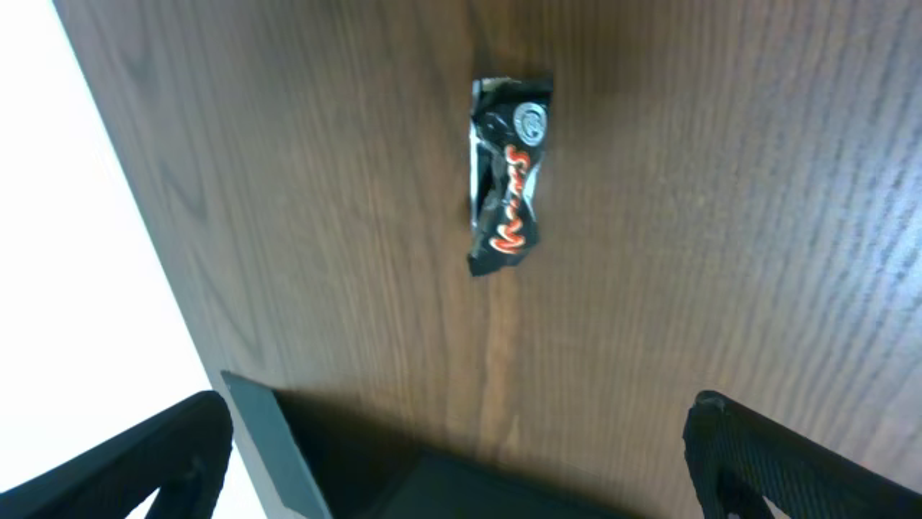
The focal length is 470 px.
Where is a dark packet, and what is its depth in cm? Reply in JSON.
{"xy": [510, 100], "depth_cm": 17.0}
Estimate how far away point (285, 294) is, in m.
0.337
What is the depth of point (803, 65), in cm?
13.9
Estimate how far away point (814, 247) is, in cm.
16.0
